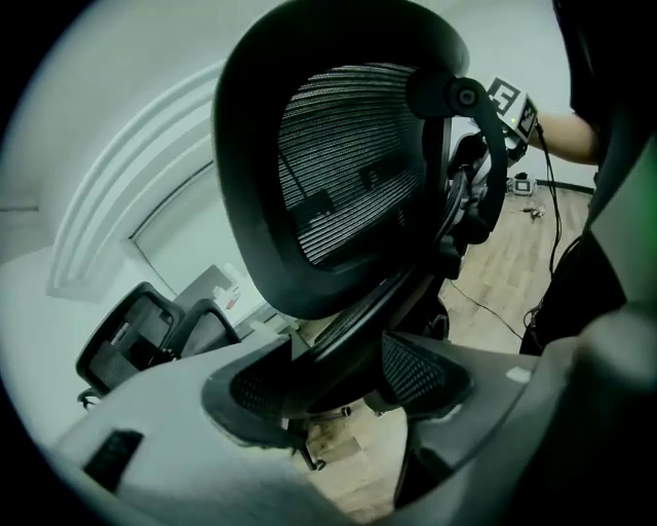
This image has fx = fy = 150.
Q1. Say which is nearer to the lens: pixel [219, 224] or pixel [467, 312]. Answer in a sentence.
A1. Pixel [219, 224] and pixel [467, 312] differ in depth, and the closer of them is pixel [467, 312].

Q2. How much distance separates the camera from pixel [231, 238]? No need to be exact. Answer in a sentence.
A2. Pixel [231, 238] is at a depth of 134 centimetres.

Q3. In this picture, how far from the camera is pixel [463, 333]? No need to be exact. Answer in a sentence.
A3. The camera sees pixel [463, 333] at a depth of 77 centimetres.

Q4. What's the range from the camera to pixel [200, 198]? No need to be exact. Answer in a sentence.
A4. The camera is separated from pixel [200, 198] by 111 centimetres.

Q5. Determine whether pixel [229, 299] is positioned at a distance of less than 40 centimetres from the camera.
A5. nope

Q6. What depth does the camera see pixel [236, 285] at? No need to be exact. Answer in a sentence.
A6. The depth at pixel [236, 285] is 114 centimetres.

